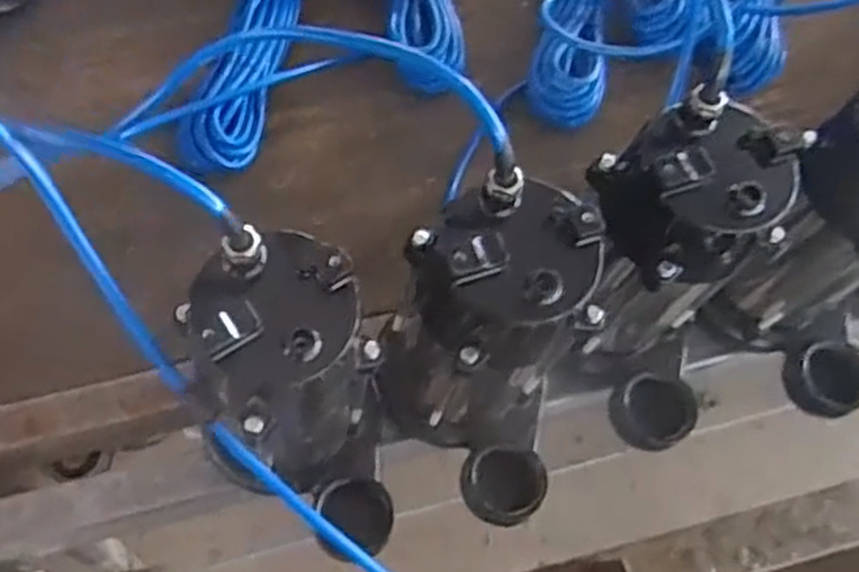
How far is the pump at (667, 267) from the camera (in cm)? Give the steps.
Opposite edges: (769, 120), (621, 438)
Physical size: about 22.7 cm
Size in pixels = sqrt((769 - 621)^2 + (438 - 120)^2) = 351 px
Focal length: about 850 px
Depth = focal length * physical size / size in pixels = 850 * 22.7 / 351 = 55.0 cm
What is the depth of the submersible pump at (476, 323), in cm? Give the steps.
Opposite edges: (574, 195), (471, 513)
Physical size: about 20.5 cm
Size in pixels = sqrt((574 - 471)^2 + (513 - 195)^2) = 334 px
Depth = focal length * physical size / size in pixels = 850 * 20.5 / 334 = 52.2 cm
